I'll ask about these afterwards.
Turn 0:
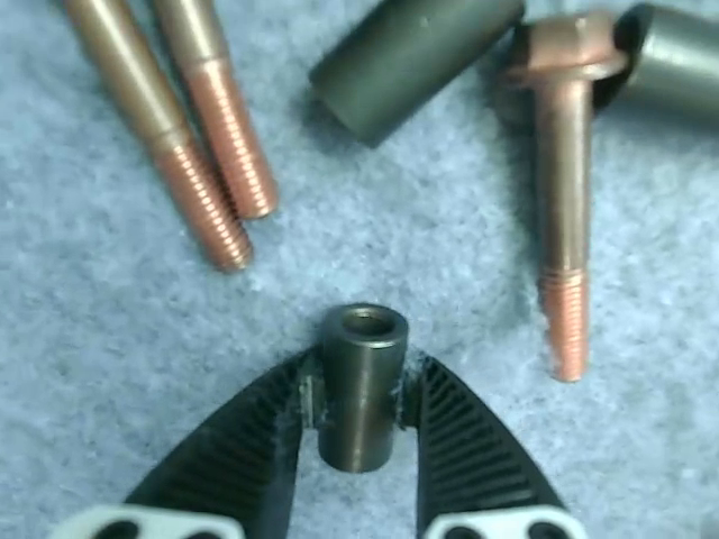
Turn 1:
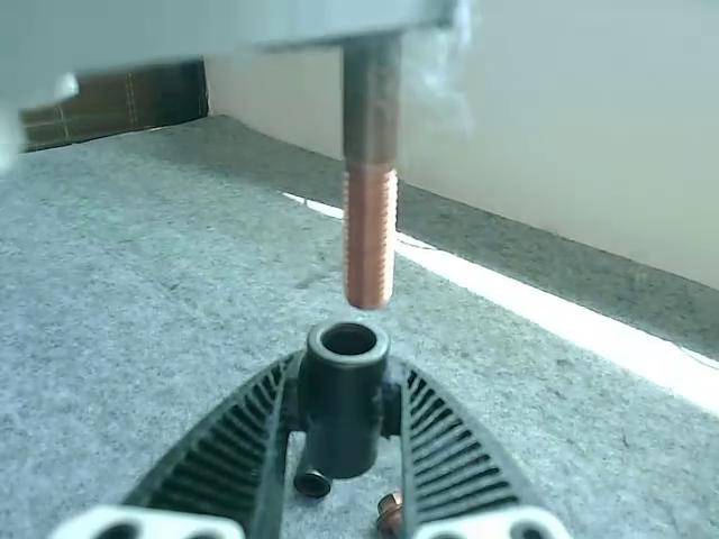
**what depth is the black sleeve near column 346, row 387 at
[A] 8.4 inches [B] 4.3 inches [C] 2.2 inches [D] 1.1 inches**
B

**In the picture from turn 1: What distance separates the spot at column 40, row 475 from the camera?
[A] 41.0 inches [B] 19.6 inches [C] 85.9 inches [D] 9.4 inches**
D

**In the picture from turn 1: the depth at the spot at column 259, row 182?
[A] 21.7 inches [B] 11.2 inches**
A

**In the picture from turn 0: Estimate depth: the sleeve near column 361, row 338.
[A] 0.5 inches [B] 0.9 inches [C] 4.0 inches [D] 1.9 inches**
C

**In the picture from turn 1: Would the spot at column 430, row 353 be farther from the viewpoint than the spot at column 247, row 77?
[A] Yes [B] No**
B

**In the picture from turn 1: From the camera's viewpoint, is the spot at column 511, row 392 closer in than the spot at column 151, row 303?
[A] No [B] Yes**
B

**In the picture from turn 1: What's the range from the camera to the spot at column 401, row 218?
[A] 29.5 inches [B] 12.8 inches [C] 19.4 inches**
C

